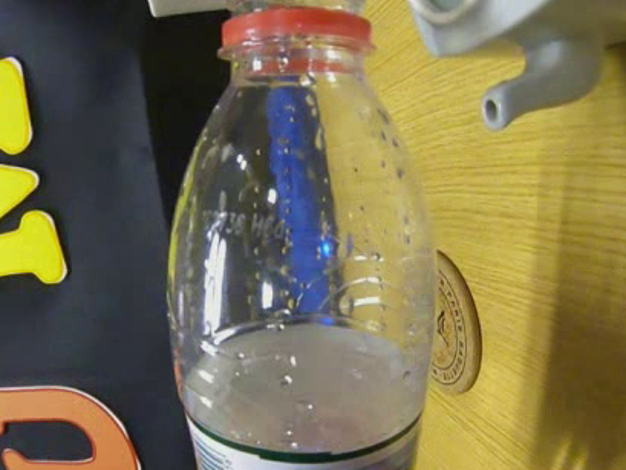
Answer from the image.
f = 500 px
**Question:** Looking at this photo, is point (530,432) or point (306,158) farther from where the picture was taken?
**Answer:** point (530,432)

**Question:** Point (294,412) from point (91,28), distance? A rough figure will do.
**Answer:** 719 millimetres

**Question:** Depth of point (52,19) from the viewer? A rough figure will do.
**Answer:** 583 millimetres

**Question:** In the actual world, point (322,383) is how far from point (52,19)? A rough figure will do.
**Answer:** 744 millimetres

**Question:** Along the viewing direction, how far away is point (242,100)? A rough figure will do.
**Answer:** 96 millimetres

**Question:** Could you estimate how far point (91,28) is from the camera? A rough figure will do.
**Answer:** 603 millimetres

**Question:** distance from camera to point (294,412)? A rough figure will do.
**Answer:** 87 millimetres

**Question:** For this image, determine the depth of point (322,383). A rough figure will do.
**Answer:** 88 millimetres

